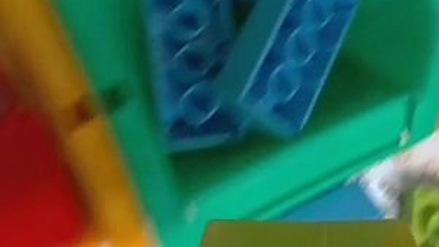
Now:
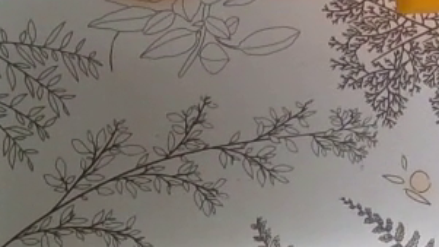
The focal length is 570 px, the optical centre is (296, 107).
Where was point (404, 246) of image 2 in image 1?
out of view
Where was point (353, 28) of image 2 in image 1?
out of view
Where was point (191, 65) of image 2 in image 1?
out of view
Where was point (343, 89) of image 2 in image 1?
out of view
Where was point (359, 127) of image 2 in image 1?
out of view
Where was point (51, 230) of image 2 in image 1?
out of view
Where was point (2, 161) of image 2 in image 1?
out of view
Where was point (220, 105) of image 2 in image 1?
out of view
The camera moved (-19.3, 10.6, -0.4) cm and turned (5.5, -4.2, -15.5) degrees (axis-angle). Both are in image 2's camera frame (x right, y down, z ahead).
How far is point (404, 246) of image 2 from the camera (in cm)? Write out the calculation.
Same point in image 1: out of view, so can't triangulate
Estimated depth ~ 18.5 cm
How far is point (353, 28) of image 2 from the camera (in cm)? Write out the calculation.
Same point in image 1: out of view, so can't triangulate
Estimated depth ~ 19.1 cm
